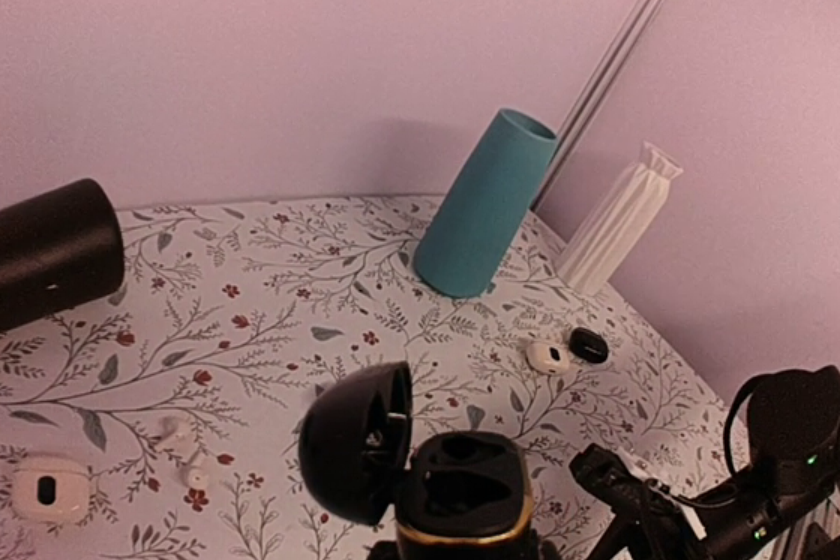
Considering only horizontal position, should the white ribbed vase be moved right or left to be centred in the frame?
left
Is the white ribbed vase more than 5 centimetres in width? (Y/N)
Y
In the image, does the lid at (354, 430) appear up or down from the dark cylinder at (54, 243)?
down
